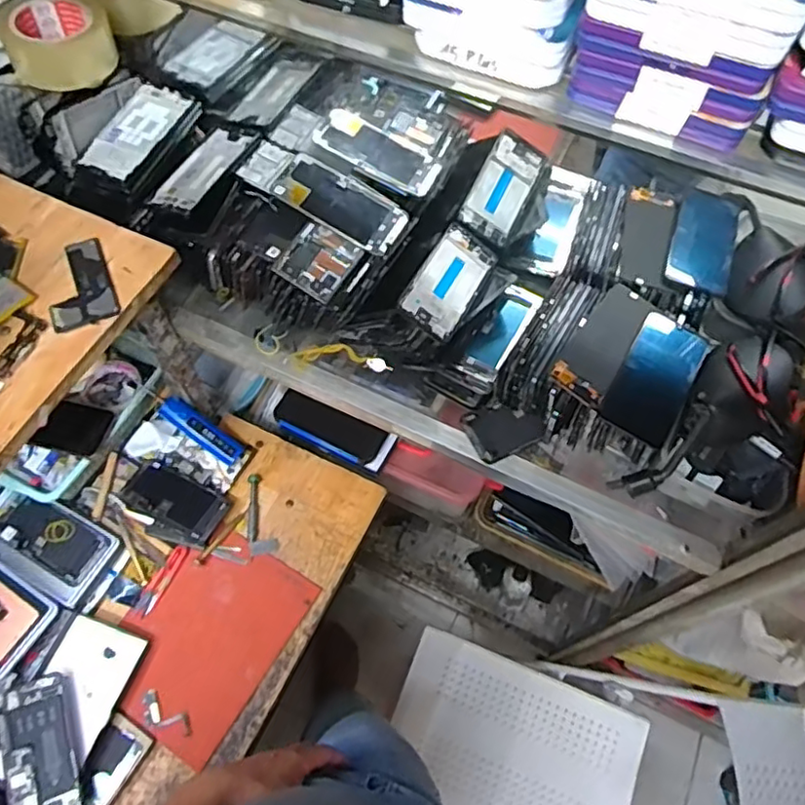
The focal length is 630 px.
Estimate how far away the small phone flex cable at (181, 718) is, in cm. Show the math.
Edge pixels: (142, 699), (191, 734)
True span parallel to the image plane: about 7.4 cm
Span in pixels = sqrt((191 - 142)^2 + (734 - 699)^2) = 60 px
Distance from the camera = focal length * true span / span in pixels = 630 * 7.4 / 60 = 77.7 cm
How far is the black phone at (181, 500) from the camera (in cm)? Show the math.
Edge pixels: (126, 483), (216, 530)
True span parallel to the image plane: about 14.4 cm
Span in pixels = sqrt((216 - 126)^2 + (530 - 483)^2) = 102 px
Distance from the camera = focal length * true span / span in pixels = 630 * 14.4 / 102 = 88.9 cm
